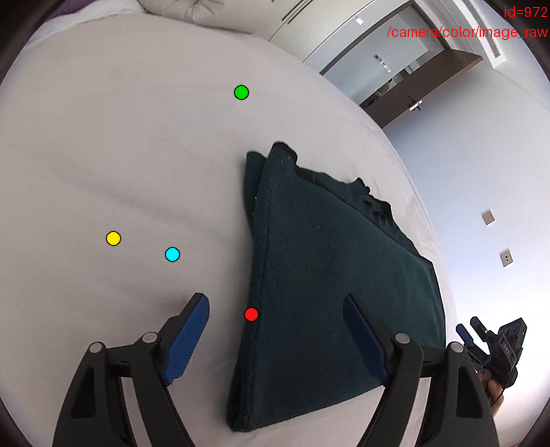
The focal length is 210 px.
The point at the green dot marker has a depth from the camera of 25.5 cm.
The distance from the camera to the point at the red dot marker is 11.7 cm.
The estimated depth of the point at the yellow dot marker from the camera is 9.6 cm.
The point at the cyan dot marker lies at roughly 11.5 cm from the camera.
